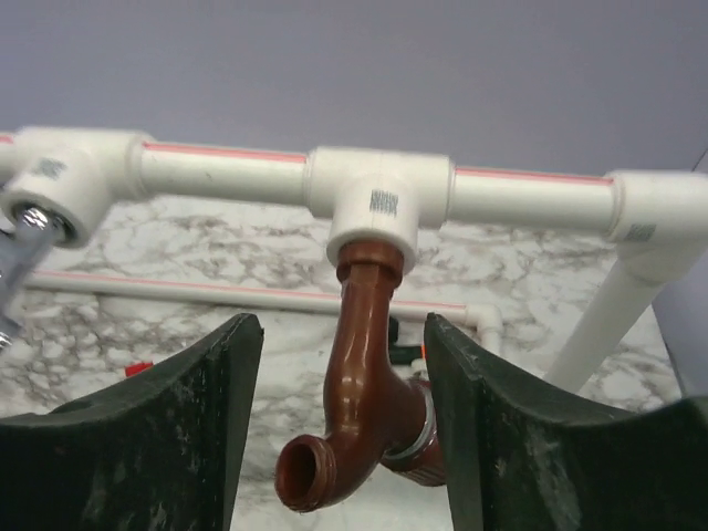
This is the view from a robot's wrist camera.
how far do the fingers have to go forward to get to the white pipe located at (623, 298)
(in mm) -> 53 mm
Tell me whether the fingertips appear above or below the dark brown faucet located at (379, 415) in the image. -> above
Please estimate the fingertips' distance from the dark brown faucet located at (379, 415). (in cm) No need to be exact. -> 3 cm
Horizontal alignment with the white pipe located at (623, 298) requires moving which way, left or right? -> right
